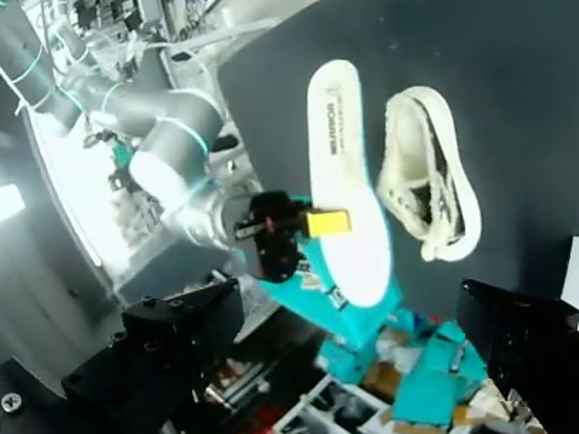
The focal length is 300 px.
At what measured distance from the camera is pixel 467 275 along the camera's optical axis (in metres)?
0.458

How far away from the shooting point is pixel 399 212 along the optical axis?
0.380 meters

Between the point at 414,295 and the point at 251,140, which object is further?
the point at 251,140

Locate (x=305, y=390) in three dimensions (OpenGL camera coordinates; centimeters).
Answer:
(6.3, -150.2, -229.4)

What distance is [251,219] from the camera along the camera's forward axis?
12.84 inches

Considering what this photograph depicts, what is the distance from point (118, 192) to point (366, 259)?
222.44 inches

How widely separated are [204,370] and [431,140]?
0.330 meters

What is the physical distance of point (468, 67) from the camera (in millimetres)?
270

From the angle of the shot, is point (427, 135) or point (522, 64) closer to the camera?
point (522, 64)

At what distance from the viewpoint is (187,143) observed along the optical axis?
1.359 feet

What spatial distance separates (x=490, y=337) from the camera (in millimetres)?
69

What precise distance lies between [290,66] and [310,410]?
244.7cm

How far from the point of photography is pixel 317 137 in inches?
11.63

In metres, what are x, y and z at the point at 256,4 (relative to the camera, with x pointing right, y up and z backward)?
(-0.264, 1.266, -1.501)

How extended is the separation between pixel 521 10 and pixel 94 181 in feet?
19.011

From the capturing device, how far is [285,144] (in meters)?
0.670

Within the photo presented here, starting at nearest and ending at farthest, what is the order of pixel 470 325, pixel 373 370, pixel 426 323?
pixel 470 325 → pixel 426 323 → pixel 373 370

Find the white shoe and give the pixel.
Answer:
(430, 174)
